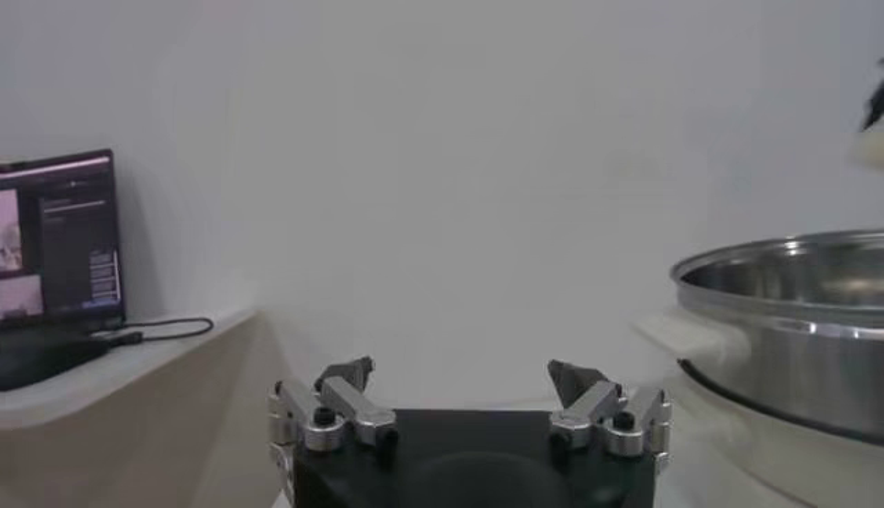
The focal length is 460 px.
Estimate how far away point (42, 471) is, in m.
0.74
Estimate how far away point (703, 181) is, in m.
0.62
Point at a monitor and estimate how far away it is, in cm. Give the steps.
Pixel: (60, 235)
Endpoints: (54, 159), (62, 321)
Span in pixels = √((62 − 54)² + (321 − 159)²) = 162 px
Physical span ≈ 23.6 cm
Distance from the camera = focal length × physical span / span in pixels = 460 × 23.6 / 162 = 67.0 cm
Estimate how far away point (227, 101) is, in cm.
64.9
